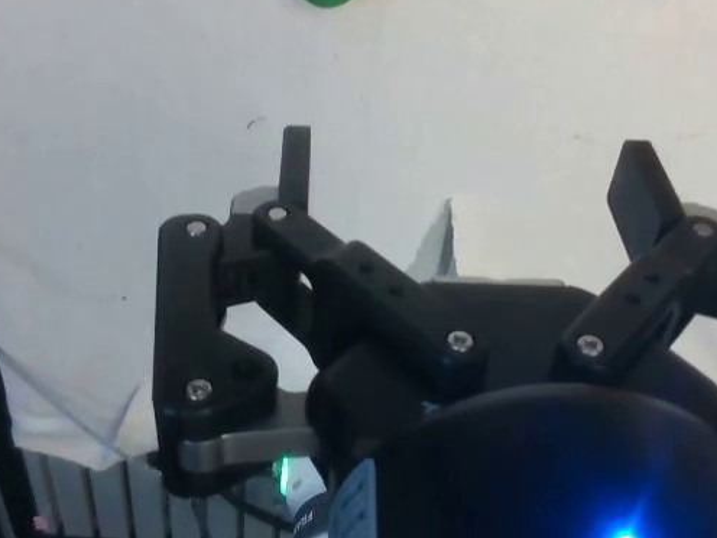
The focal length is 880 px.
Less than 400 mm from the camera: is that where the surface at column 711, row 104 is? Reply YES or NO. NO
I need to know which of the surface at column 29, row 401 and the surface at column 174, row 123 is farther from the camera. The surface at column 29, row 401
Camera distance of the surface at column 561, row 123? 604 mm
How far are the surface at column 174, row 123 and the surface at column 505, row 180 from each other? 239 mm
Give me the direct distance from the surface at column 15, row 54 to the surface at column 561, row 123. 369 mm
